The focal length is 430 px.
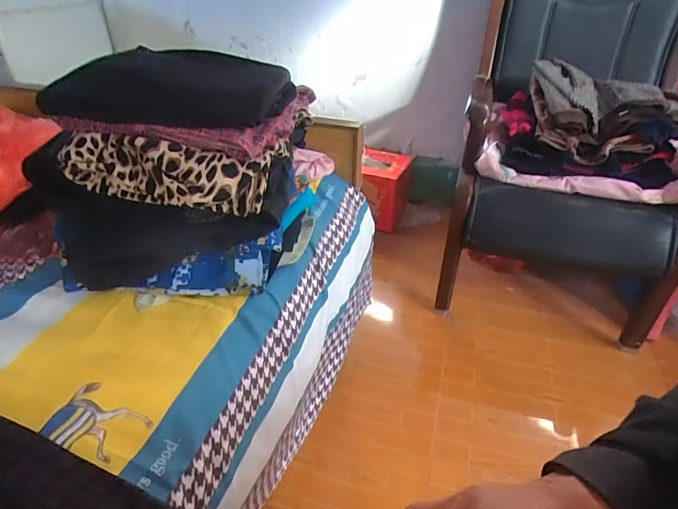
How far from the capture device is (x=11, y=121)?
2.881 ft

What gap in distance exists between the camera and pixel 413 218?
181.8cm

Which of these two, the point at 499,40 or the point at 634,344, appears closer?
the point at 634,344

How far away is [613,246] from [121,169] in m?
1.118

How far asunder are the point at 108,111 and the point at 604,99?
48.57 inches

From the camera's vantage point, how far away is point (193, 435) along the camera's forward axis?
52.9 centimetres

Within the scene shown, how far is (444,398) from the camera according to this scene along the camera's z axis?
44.26 inches

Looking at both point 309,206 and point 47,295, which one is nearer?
point 47,295

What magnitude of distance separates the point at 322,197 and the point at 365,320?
594mm

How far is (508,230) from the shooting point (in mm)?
1166

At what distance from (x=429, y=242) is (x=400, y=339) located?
0.542m

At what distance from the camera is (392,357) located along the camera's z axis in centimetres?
129.1

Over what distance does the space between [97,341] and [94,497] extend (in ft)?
0.748

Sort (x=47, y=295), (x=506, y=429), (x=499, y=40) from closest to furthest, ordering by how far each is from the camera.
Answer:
(x=47, y=295) → (x=506, y=429) → (x=499, y=40)

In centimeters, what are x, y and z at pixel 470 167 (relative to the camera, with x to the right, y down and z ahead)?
(40.1, -26.4, 130.2)

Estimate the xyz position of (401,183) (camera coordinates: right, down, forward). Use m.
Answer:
(0.254, -0.288, 1.748)

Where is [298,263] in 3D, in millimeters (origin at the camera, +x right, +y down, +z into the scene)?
(-74, 16, 789)

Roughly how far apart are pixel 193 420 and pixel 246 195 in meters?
0.298

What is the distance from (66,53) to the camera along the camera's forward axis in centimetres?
154.8

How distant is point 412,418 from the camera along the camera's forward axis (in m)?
1.103

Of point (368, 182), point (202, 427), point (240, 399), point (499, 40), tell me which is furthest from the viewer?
point (499, 40)

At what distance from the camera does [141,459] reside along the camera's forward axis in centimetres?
49.3

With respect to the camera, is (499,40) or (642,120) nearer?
(642,120)
